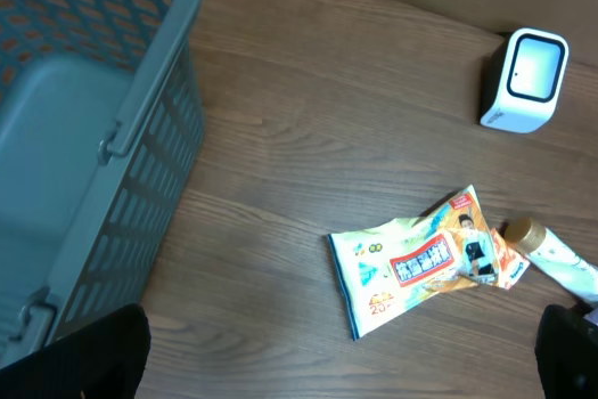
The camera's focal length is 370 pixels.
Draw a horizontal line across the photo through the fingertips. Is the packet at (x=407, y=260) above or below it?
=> Above.
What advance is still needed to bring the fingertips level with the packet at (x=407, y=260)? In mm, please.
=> ~319 mm.
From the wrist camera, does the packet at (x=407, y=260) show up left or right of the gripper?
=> Right.
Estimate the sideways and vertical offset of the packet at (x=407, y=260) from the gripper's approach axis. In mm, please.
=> 90 mm right, 212 mm down.
